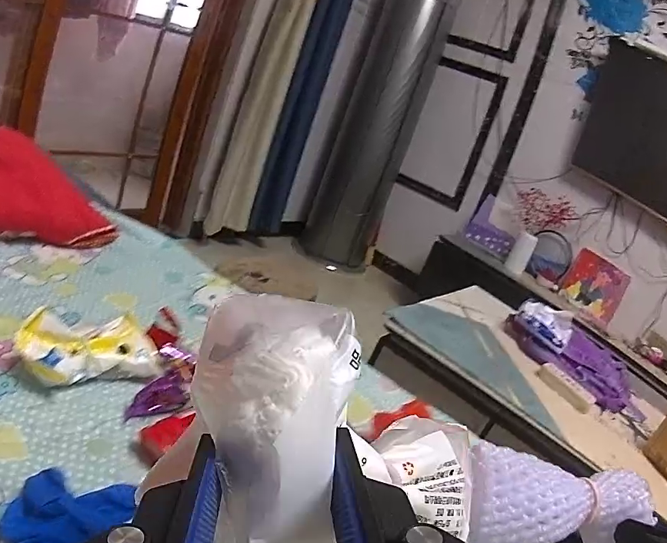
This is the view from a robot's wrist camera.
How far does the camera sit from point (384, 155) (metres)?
2.44 metres
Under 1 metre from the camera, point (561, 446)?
yes
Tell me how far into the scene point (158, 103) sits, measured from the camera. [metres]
1.98 metres
